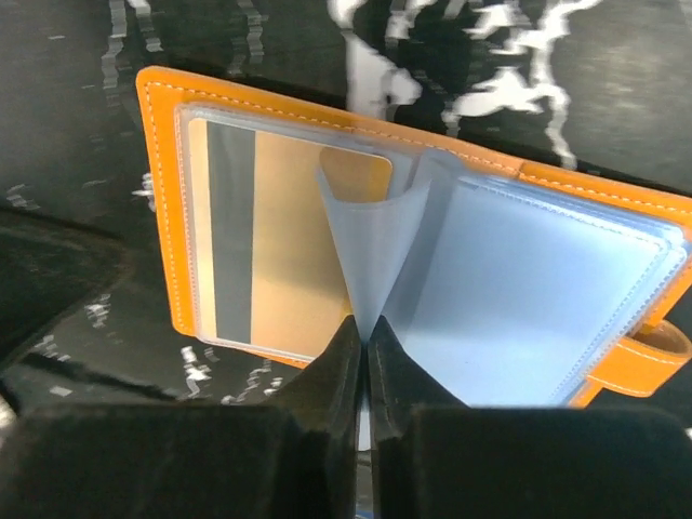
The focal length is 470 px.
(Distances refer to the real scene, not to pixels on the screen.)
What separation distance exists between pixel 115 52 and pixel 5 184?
8.2 centimetres

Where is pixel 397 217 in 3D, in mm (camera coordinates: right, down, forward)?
(14, -11, 124)

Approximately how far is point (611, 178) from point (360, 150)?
6.5cm

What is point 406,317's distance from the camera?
0.498ft

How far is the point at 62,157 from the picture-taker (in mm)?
159

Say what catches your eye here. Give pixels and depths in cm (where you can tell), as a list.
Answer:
- clear pocket leaf (374,243)
- tan credit card (284,249): 14.8 cm
- orange card holder (158,205): 15.2 cm

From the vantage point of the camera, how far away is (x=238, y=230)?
0.486ft

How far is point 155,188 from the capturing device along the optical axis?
0.149 metres

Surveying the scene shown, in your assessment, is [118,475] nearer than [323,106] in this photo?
Yes

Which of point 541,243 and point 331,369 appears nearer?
point 331,369

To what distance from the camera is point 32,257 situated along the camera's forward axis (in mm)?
123

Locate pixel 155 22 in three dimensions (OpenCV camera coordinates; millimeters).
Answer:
(-48, -60, 120)

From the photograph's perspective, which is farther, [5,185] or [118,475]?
[5,185]

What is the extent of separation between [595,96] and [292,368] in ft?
0.516

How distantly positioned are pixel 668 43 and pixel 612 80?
12mm

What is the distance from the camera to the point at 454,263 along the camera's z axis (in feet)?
0.447

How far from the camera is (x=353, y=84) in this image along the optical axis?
118 mm

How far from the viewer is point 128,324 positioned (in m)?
0.219
